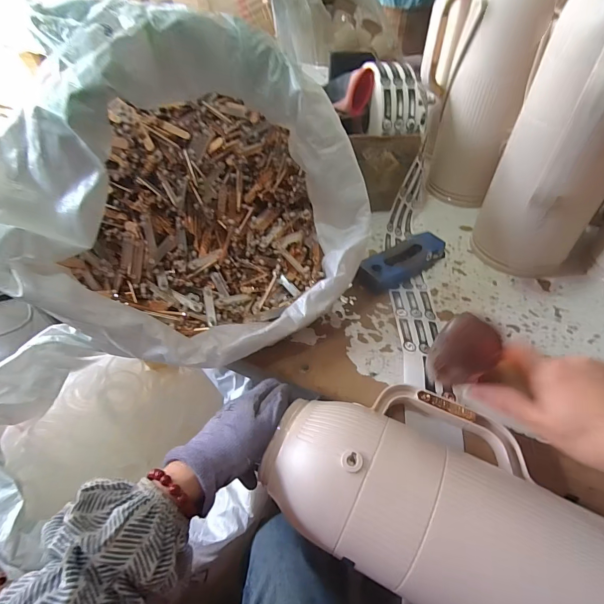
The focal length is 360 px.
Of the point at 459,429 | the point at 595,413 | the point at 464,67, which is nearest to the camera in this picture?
the point at 595,413

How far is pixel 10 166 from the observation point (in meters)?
0.370

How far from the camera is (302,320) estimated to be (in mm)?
401

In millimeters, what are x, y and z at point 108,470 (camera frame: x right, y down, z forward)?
(-288, 254, 531)

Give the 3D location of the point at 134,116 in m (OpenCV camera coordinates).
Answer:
(-0.216, -0.238, 0.491)

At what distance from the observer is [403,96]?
553 mm

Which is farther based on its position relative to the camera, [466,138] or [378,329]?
[466,138]

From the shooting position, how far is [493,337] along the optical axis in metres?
0.240

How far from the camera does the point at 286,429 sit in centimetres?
31.1

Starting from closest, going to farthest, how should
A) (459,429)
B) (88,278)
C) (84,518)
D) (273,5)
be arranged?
(84,518) → (459,429) → (88,278) → (273,5)

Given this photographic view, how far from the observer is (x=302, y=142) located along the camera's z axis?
0.407 metres

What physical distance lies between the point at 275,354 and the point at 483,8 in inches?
20.36

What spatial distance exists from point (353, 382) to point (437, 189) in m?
0.443

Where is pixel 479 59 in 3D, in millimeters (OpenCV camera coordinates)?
(248, -335, 516)

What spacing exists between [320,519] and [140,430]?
0.414 meters

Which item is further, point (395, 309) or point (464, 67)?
point (464, 67)

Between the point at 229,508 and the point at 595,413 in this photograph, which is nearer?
the point at 595,413

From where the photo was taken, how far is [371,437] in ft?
0.952

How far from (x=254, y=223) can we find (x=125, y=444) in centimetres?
39.7

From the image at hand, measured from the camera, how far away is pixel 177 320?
0.424 meters

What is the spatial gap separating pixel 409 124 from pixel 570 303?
0.351 m

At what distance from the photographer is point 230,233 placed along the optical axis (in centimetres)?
47.2

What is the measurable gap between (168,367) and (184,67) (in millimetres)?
439
